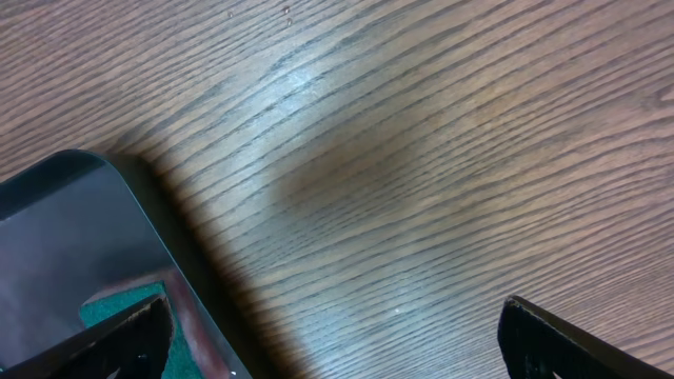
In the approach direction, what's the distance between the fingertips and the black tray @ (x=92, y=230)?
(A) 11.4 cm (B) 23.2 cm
(A)
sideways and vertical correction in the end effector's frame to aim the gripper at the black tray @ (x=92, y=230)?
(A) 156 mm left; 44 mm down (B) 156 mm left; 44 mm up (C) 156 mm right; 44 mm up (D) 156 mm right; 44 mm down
(A)
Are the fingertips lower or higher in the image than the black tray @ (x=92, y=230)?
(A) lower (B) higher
(A)
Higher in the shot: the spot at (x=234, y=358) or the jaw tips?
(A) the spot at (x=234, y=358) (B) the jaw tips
(B)
